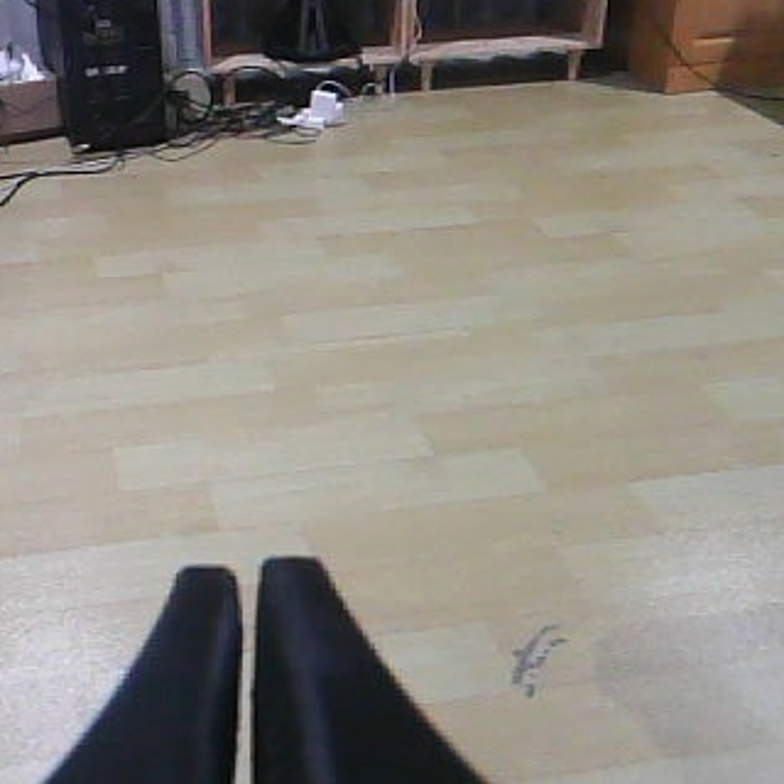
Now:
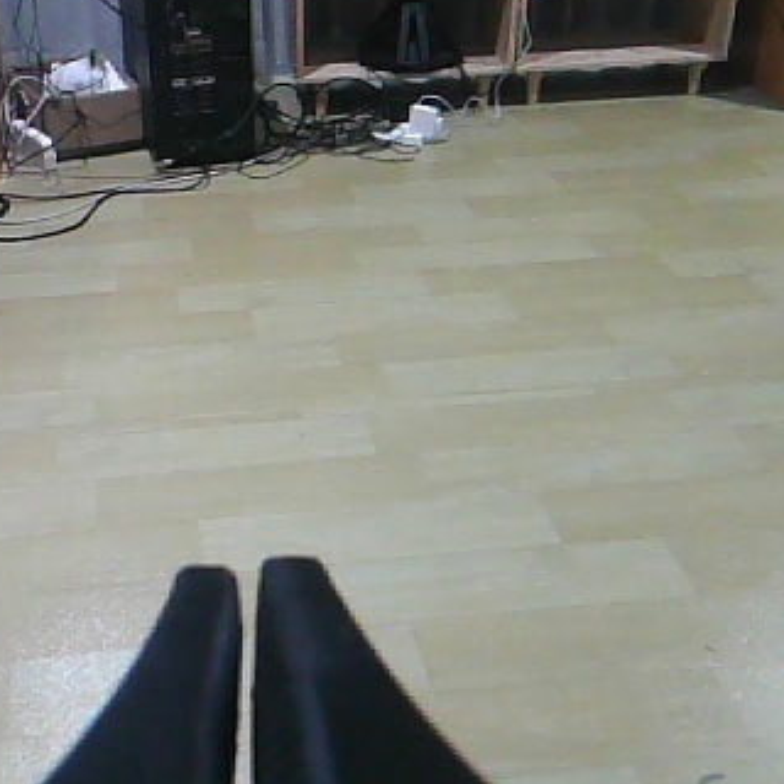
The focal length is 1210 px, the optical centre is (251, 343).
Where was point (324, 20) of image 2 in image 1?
[230, 14]
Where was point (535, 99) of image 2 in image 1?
[428, 85]
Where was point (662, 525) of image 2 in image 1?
[522, 438]
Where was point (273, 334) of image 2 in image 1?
[182, 293]
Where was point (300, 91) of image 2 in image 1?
[208, 80]
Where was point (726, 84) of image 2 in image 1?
[602, 70]
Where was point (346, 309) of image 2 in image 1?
[250, 271]
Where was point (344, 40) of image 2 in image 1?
[249, 32]
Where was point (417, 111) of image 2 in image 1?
[317, 97]
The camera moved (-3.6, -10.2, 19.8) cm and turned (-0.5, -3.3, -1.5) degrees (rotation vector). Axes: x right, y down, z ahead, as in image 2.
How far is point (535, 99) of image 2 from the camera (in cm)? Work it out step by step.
Same point in image 1: (428, 85)
Lens distortion: small
With the camera's turn undone = (428, 85) rotated by (0.5, 3.3, 1.5) degrees = (507, 77)
Shift in x = 507 - 535 = -28 px
Pixels from centre = 507 - 251 = 256 px
Depth = (focal length × move right - pixels from centre × move ahead) / shift = (1210 × (-3.6) - 256 × 19.8) / (-28) = (-4356 - 5068.8) / (-28) = -9424.8 / (-28) = 336.6 cm
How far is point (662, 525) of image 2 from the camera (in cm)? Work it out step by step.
Same point in image 1: (522, 438)
Lens distortion: small
With the camera's turn undone = (522, 438) rotated by (0.5, 3.3, 1.5) degrees = (594, 437)
Shift in y = 437 - 525 = -88 px
Pixels from centre = 437 - 343 = 94 px
Depth = (focal length × move down - pixels from centre × move ahead) / shift = (1210 × (-10.2) - 94 × 19.8) / (-88) = (-12342 - 1861.2) / (-88) = -14203.2 / (-88) = 161.4 cm
